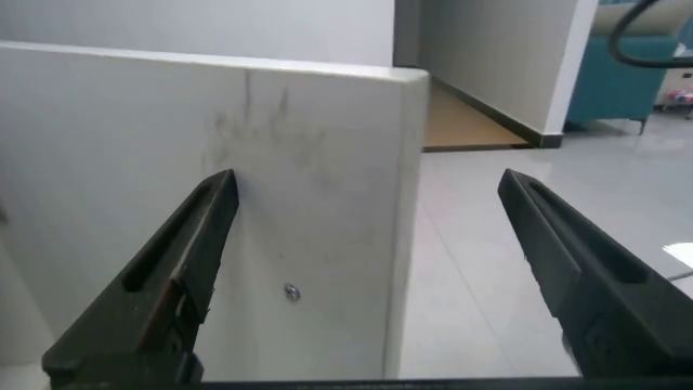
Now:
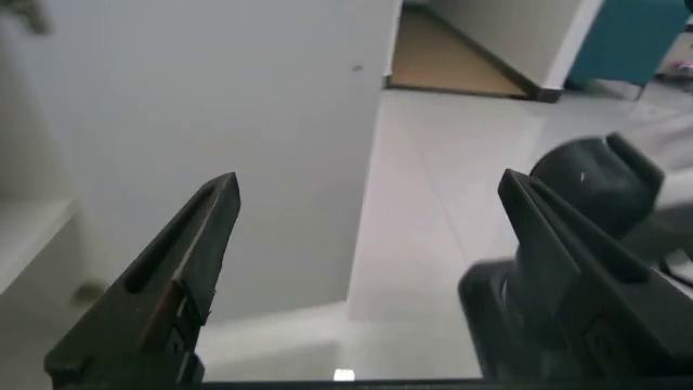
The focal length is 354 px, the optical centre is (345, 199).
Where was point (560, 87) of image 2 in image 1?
[561, 131]
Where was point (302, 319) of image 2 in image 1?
out of view
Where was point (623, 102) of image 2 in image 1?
[627, 138]
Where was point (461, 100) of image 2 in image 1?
[464, 156]
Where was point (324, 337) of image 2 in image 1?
out of view
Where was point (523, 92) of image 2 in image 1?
[525, 141]
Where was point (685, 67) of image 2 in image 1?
[682, 97]
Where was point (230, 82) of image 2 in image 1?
hidden
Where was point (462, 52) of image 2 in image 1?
[457, 106]
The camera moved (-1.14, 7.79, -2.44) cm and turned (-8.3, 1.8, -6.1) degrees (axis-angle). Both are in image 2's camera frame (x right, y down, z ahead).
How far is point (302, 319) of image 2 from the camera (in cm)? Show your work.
Same point in image 1: out of view, so can't triangulate
Estimated depth ≈ 64.6 cm
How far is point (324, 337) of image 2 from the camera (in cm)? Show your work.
Same point in image 1: out of view, so can't triangulate
Estimated depth ≈ 64.3 cm
